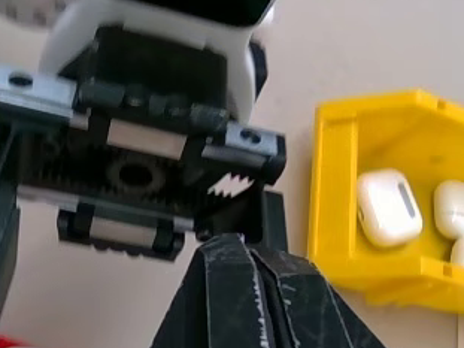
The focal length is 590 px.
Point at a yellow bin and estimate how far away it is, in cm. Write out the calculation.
Position in the image: (417, 133)
Endpoints: (454, 105), (454, 311)
Size in pixels = 311 - 105 = 206 px
True size ≈ 13.0 cm
Distance from the camera = focal length * true size / size in pixels = 590 * 13.0 / 206 = 37.2 cm
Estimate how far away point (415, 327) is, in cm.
39.2
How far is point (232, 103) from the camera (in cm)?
14.8
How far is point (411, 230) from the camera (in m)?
0.378
